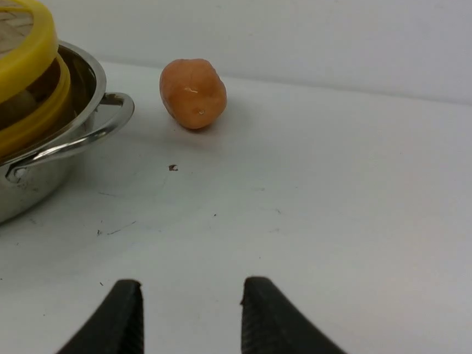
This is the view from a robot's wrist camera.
the potato near (192, 87) real width:
52 mm
